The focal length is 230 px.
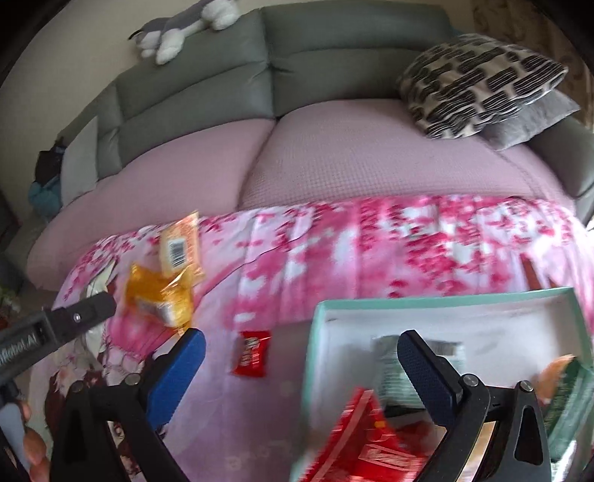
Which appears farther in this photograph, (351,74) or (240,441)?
(351,74)

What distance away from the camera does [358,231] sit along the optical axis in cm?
24.3

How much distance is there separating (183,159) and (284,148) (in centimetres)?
31.3

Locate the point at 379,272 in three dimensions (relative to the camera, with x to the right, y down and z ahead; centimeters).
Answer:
(7.7, 2.8, 20.5)

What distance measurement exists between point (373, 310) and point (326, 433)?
3.98 inches

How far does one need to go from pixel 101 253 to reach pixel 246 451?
43.0 centimetres

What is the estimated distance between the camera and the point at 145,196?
0.460 metres

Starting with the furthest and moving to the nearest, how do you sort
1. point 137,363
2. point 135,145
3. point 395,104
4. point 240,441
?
point 135,145 > point 395,104 > point 137,363 > point 240,441

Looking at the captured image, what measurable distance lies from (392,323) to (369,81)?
77.0 centimetres

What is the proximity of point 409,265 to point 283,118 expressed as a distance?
0.694 m

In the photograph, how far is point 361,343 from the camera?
165 millimetres

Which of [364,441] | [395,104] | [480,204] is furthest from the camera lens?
[395,104]

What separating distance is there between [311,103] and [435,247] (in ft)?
2.267

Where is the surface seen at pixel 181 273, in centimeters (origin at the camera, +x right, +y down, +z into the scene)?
(-11.5, 3.0, 20.9)

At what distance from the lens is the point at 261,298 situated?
21.2cm

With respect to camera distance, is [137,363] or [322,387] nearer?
[322,387]

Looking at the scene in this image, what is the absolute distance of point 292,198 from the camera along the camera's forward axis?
0.342m

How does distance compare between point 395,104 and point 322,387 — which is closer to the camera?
point 322,387

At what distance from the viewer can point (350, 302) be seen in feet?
0.548

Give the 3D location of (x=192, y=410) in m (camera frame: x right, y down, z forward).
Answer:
(-0.091, 0.144, 0.145)

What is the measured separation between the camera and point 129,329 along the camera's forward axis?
0.210 m

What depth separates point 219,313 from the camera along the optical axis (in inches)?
8.29

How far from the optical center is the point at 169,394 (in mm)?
63
